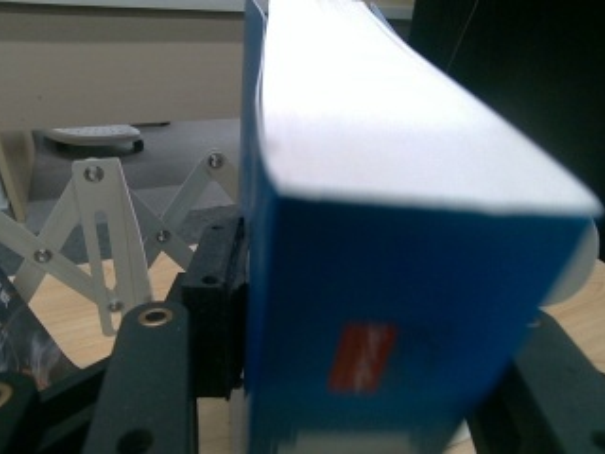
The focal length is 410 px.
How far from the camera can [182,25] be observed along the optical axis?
1218 millimetres

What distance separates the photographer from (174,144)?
1.958m

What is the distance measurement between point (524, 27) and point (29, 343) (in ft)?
4.894

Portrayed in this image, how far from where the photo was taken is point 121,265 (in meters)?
0.241

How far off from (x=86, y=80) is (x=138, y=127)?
89.5 cm

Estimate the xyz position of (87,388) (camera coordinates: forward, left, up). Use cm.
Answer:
(6.4, 3.5, -2.6)

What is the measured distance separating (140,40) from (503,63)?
113.6cm

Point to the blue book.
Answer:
[396,313]

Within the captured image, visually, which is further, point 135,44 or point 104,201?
point 135,44

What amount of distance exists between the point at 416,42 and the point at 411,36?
0.089ft

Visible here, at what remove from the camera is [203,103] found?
1393 millimetres

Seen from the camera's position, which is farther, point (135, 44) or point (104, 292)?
point (135, 44)

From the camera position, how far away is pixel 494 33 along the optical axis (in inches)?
50.74

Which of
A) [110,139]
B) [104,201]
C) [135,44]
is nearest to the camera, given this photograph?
[104,201]

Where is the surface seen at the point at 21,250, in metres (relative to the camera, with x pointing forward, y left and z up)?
(0.214, 0.156, -0.013)

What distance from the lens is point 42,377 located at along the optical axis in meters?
0.213

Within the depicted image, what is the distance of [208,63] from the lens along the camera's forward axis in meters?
1.323

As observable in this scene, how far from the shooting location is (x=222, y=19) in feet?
4.134
